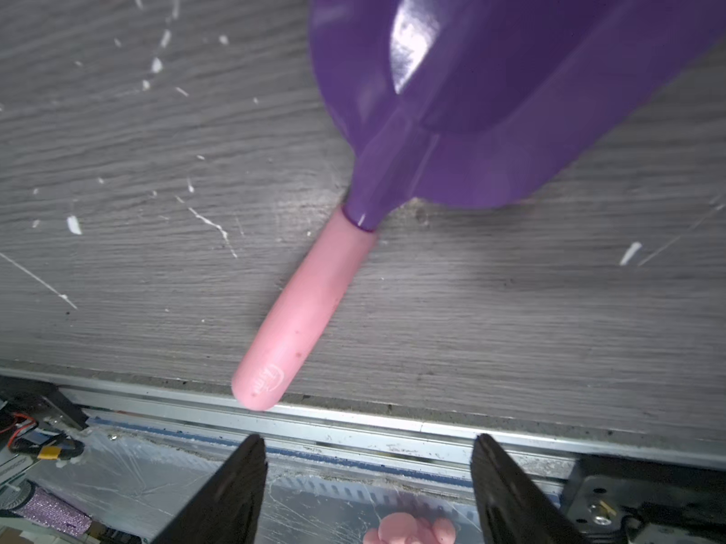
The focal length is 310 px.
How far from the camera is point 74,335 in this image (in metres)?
0.223

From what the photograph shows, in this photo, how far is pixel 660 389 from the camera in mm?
120

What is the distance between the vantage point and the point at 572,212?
90 mm

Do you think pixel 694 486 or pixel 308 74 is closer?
pixel 308 74

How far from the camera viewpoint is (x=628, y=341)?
0.111 meters

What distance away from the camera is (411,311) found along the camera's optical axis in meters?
0.130

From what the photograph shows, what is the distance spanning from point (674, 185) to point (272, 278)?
141 millimetres

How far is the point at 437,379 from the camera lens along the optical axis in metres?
0.152

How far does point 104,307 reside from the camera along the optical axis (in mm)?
191

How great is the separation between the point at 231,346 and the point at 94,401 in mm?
220

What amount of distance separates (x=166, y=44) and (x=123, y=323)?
0.549ft

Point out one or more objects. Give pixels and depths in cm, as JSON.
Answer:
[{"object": "pink handle", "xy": [303, 310], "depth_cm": 11.3}]

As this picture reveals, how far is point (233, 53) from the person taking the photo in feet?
0.295

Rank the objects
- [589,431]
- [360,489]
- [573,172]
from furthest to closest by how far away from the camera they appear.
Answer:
1. [360,489]
2. [589,431]
3. [573,172]

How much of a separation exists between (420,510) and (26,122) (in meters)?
0.321

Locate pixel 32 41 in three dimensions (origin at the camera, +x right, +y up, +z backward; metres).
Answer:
(-0.108, 0.070, -0.104)

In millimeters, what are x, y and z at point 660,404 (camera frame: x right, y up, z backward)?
(126, -52, -124)

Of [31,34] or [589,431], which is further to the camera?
[589,431]
